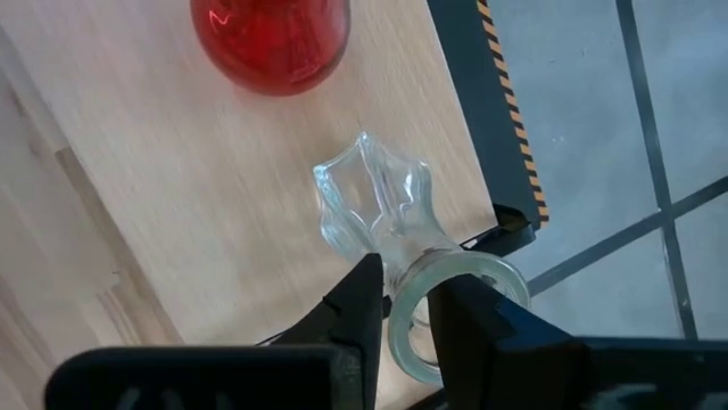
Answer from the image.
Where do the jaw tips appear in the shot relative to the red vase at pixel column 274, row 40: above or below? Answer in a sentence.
In the shot, the jaw tips are below the red vase at pixel column 274, row 40.
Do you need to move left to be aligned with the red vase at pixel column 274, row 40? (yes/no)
yes
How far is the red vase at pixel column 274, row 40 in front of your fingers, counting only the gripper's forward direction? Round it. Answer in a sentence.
Measured along the approach axis, the fingertips are short of the red vase at pixel column 274, row 40 by 6 cm.
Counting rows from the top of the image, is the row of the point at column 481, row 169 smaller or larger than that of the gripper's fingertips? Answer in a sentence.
The row number is smaller for the point at column 481, row 169.
